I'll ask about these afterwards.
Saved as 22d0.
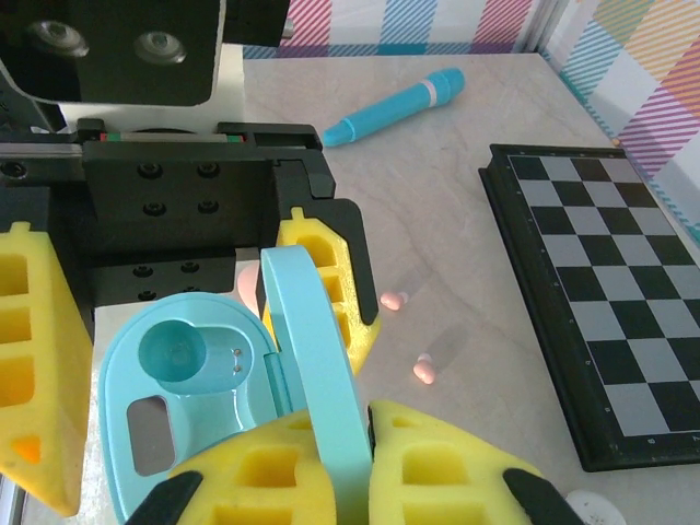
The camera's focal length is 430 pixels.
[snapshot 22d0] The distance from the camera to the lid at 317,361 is seven centimetres.
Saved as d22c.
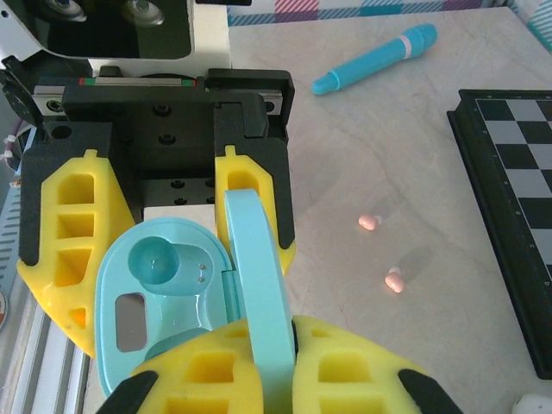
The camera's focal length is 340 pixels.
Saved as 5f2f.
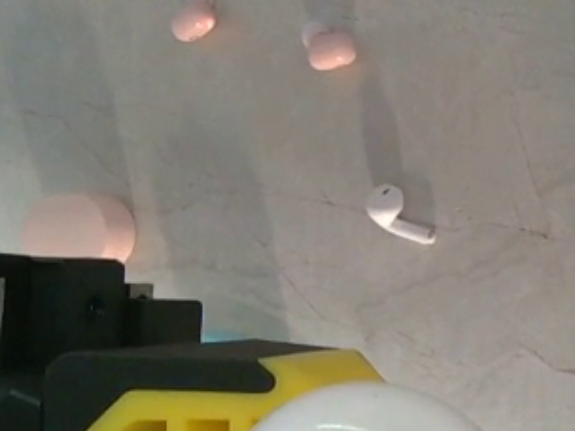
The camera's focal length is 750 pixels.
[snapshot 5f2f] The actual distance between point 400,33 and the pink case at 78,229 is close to eighteen centimetres.
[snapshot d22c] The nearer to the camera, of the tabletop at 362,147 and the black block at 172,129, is the black block.
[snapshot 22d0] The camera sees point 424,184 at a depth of fifty-three centimetres.
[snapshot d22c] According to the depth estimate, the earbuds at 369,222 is thirty-nine centimetres from the camera.
